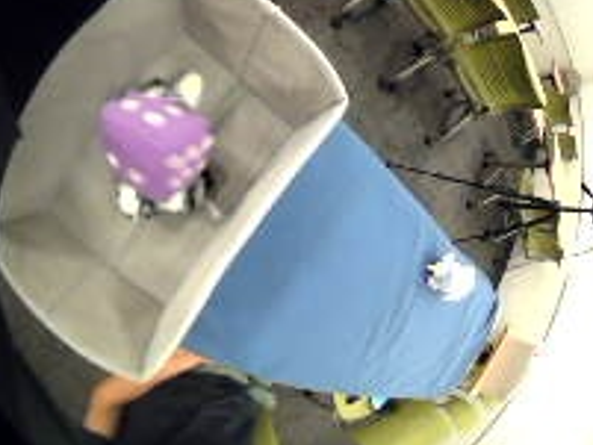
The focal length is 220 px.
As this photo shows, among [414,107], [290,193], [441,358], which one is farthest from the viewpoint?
[414,107]

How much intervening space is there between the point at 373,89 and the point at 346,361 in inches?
50.59

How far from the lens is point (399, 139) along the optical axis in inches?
45.38

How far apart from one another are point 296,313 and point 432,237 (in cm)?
29.6

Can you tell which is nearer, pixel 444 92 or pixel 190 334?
pixel 190 334

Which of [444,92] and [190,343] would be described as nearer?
[190,343]

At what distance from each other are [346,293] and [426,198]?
46.58 inches

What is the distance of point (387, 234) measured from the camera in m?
0.367

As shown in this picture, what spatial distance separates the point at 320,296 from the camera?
35.8 cm

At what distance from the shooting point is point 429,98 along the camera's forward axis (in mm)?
1160

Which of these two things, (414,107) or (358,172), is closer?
(358,172)

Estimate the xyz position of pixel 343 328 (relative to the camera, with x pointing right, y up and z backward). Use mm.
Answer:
(81, -195, -379)

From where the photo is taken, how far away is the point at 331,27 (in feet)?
3.231

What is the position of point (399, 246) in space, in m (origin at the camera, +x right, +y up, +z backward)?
(0.185, -0.046, -0.376)

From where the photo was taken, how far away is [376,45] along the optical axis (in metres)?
1.046

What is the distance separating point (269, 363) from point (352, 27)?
63.08 inches

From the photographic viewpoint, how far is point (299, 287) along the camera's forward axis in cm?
34.8

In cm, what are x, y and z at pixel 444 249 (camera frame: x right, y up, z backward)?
(30.7, -6.2, -40.7)

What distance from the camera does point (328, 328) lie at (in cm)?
37.3

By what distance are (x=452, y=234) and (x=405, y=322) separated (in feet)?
4.195

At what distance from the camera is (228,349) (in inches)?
13.53

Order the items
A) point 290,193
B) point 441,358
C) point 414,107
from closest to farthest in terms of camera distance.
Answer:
point 290,193
point 441,358
point 414,107

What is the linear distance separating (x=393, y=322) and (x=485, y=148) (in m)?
1.756
